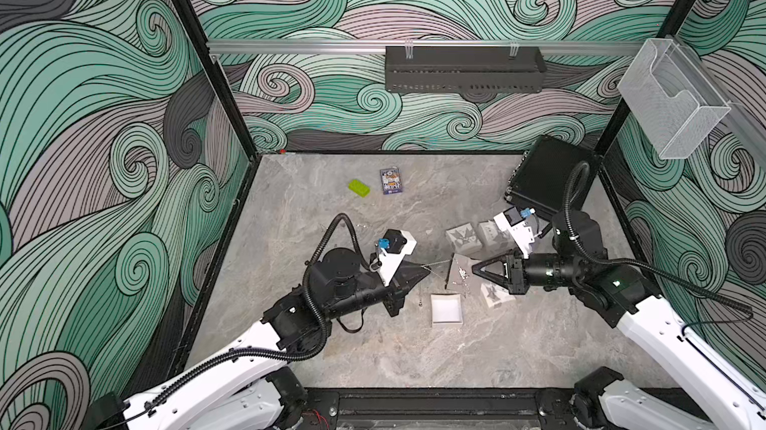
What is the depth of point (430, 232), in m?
1.039
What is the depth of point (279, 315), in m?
0.538
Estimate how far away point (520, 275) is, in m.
0.610
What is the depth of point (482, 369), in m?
0.808
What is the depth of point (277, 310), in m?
0.543
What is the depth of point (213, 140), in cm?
104.8
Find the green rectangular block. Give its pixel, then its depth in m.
(356, 185), 1.122 m
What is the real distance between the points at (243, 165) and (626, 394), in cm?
119.5
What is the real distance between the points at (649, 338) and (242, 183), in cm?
116.2
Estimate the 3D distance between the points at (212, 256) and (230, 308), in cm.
21.0
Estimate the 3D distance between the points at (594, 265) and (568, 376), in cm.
38.4
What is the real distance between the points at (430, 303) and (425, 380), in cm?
16.4
